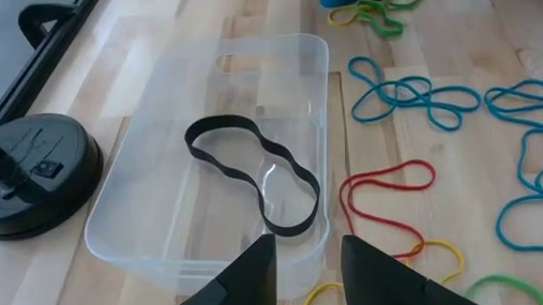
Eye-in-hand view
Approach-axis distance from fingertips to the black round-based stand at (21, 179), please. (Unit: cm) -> Around 18.1 cm to go.
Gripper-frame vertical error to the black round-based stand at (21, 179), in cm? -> Go 3.6 cm down.
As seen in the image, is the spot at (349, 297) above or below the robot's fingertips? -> In the image, the spot at (349, 297) is below the robot's fingertips.
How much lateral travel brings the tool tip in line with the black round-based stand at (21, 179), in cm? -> Estimate: 23.0 cm to the left.
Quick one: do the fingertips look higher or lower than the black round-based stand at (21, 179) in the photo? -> In the photo, the fingertips appear lower than the black round-based stand at (21, 179).
